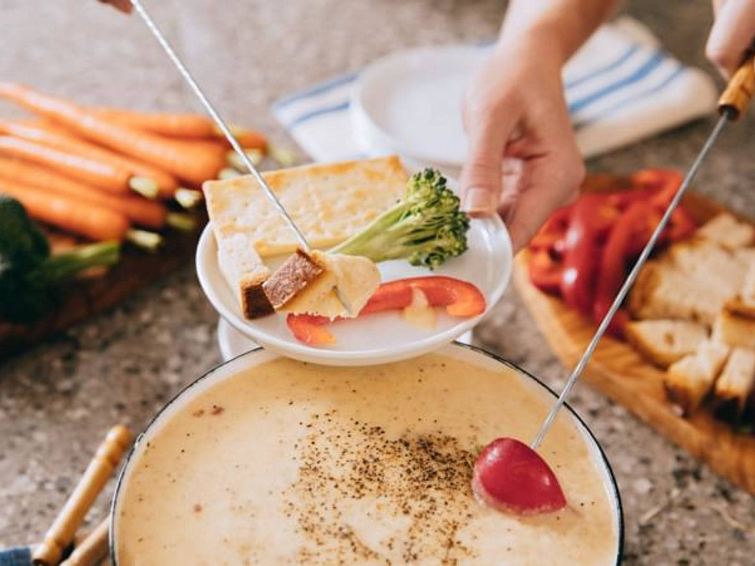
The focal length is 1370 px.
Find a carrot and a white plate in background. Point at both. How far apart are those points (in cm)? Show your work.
Carrot: at (183, 126), depth ≈ 97.7 cm
White plate in background: at (417, 104), depth ≈ 104.9 cm
Difference in the image plane ≈ 17.1 cm
Depth difference = 104.9 − 97.7 = 7.2 cm
Distance = √(difference in the image plane² + depth difference²) = √(17.1² + 7.2²) = 18.6 cm
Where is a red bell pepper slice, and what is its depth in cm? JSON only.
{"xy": [395, 301], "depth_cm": 72.1}
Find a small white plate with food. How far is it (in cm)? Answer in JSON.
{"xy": [353, 262], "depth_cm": 69.5}
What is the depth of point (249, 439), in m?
0.681
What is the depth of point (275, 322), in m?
0.706
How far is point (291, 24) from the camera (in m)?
1.219
